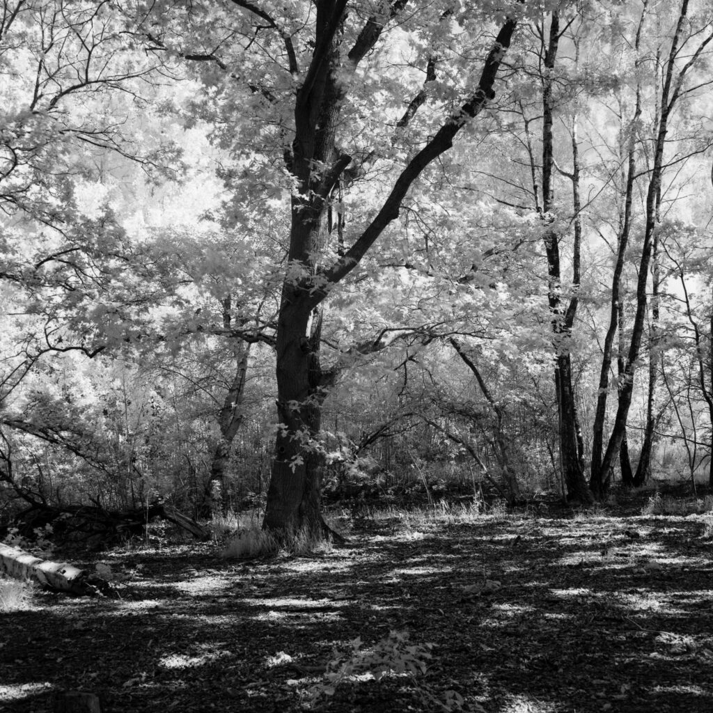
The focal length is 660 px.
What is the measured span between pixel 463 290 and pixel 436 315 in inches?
19.9

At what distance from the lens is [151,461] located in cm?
1120

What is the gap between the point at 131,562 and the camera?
7.19m

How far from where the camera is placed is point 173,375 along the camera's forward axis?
1157 cm

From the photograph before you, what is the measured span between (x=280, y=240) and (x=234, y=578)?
5.49 m

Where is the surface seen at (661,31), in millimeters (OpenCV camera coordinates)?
(5363, -5706, 11516)

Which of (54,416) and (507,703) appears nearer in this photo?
(507,703)

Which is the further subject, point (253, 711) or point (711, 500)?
point (711, 500)

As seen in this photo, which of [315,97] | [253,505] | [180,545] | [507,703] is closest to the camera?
[507,703]

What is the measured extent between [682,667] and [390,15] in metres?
5.77

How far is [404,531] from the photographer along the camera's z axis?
325 inches

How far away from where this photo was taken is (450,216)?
25.3ft

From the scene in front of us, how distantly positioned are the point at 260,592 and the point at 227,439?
553 centimetres

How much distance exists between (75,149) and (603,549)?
299 inches

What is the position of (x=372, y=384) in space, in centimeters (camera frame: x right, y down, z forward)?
(26, 43, 1024)

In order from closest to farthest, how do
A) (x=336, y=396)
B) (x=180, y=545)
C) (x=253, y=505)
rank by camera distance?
(x=180, y=545) → (x=336, y=396) → (x=253, y=505)

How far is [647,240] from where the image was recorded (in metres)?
10.0

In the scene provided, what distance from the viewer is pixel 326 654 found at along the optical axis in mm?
3428

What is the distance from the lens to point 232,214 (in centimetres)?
718

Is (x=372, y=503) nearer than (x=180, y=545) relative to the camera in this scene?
No

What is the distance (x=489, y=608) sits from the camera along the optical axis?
4.21 meters

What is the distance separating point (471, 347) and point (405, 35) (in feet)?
12.8

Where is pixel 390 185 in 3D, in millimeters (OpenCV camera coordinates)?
(483, -2398, 9195)
